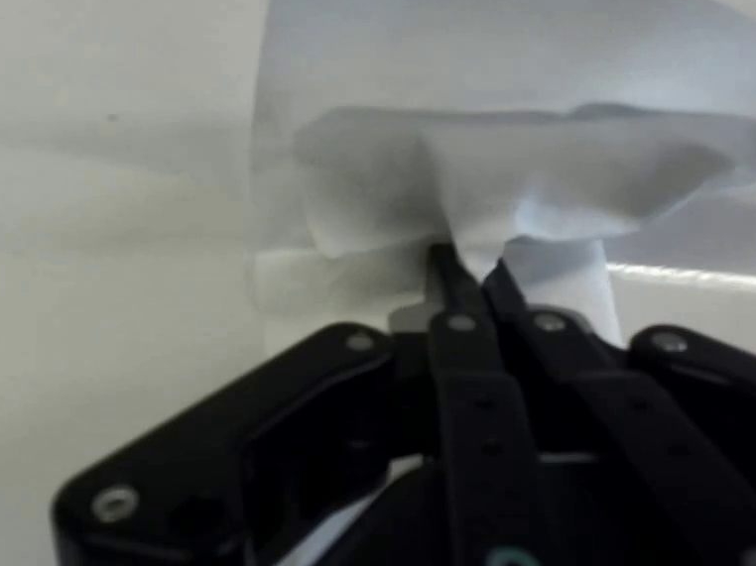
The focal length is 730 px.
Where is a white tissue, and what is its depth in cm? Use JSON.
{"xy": [501, 106], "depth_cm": 15.6}
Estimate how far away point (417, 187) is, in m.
0.16
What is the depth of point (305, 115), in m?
0.16
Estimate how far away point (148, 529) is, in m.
0.08
